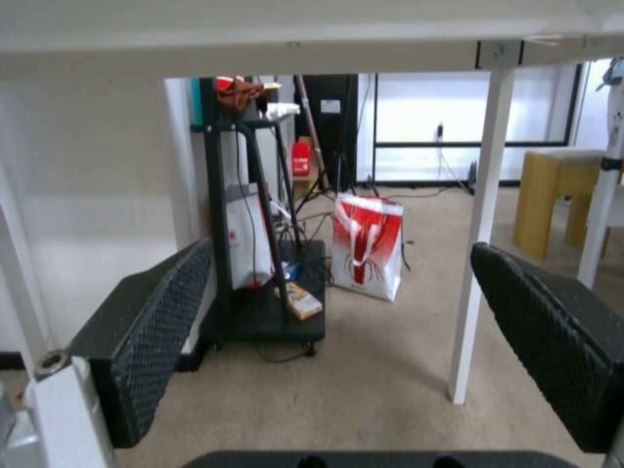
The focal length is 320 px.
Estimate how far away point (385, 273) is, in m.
1.33
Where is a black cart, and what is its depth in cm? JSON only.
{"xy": [266, 326], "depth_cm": 108.5}
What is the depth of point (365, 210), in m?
1.34
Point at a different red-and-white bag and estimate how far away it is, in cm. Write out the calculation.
Pixel: (367, 253)
Edges: (332, 246), (402, 248)
Size in the image = √((402 - 332)² + (248 - 246)²) = 70 px
Actual size ≈ 30.3 cm
Depth = focal length × actual size / size in the image = 320 × 30.3 / 70 = 138.5 cm
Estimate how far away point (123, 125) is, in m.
0.83
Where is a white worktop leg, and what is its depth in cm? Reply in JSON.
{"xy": [481, 209], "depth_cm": 74.7}
